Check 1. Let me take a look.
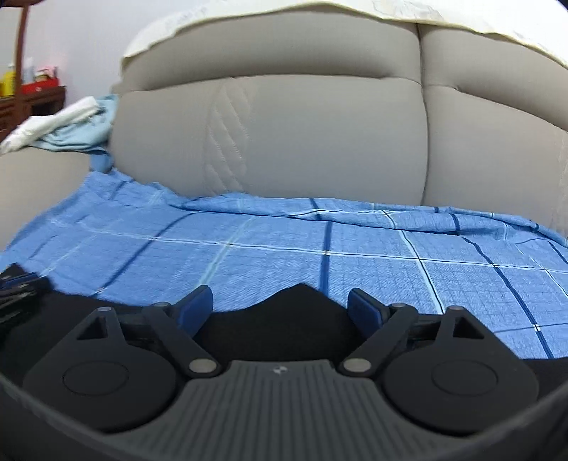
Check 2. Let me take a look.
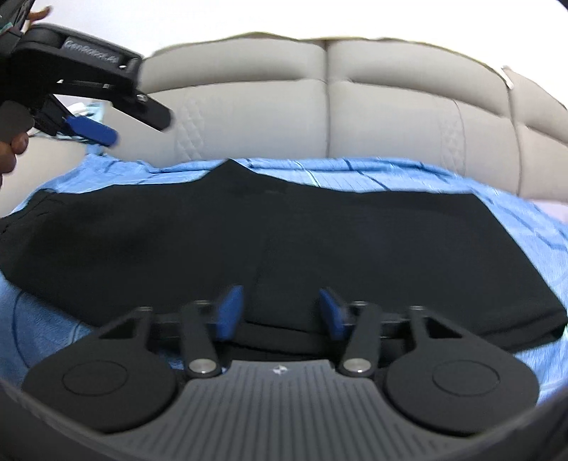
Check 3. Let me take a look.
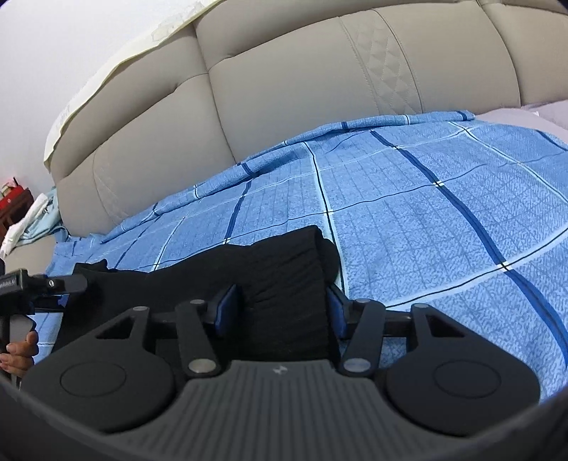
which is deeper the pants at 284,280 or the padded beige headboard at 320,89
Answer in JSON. {"result": "padded beige headboard"}
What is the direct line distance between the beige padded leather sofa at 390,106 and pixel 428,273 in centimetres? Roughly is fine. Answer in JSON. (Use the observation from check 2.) {"result_cm": 56}
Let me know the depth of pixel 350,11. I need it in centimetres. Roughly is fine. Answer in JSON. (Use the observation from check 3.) {"result_cm": 37}
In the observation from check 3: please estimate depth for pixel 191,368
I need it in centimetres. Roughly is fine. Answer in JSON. {"result_cm": 5}
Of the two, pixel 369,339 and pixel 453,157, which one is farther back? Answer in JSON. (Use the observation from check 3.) {"result": "pixel 453,157"}
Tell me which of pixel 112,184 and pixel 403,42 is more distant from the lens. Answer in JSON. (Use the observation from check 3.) {"result": "pixel 112,184"}
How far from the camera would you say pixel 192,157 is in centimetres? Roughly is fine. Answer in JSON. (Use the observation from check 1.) {"result_cm": 46}
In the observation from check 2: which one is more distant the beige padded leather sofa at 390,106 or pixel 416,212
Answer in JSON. {"result": "beige padded leather sofa at 390,106"}
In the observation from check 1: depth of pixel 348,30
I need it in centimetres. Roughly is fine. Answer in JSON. {"result_cm": 39}
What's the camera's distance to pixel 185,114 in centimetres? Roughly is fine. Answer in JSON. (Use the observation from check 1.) {"result_cm": 46}
